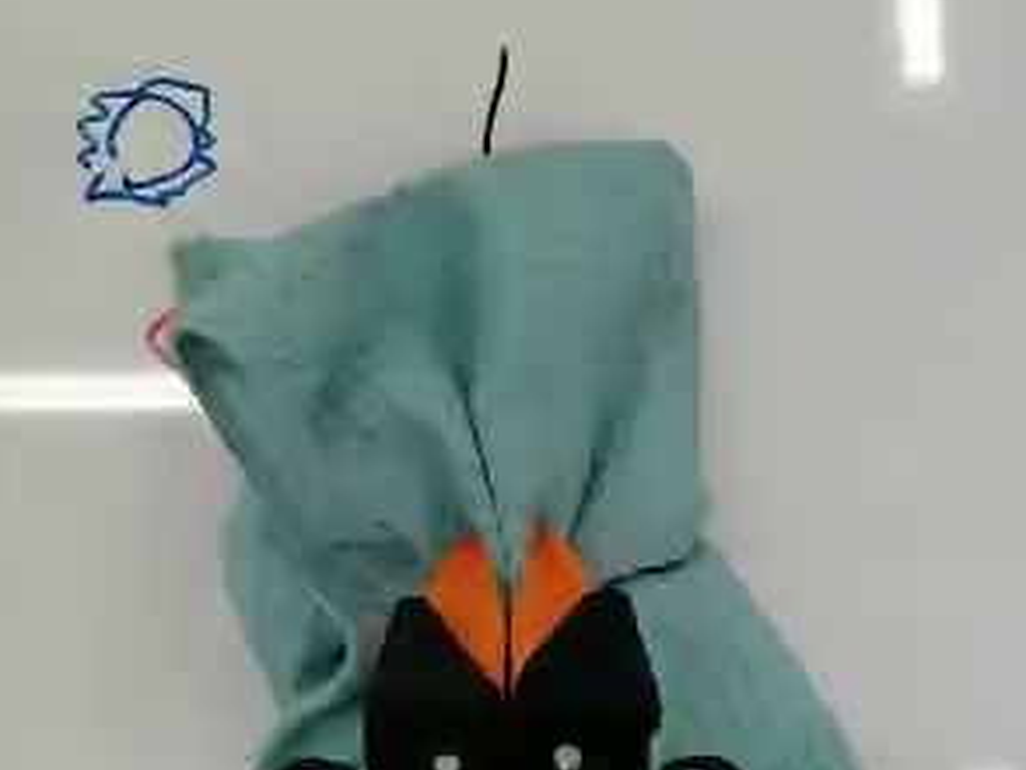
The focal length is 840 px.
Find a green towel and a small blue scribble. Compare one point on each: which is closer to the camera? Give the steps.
Green towel: pixel (449, 358), depth ≈ 19.1 cm
Small blue scribble: pixel (183, 103), depth ≈ 24.4 cm
Compare the depths: 19.1 < 24.4
Answer: green towel
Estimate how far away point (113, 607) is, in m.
0.222
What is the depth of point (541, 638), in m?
0.152
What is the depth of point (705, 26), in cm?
24.6
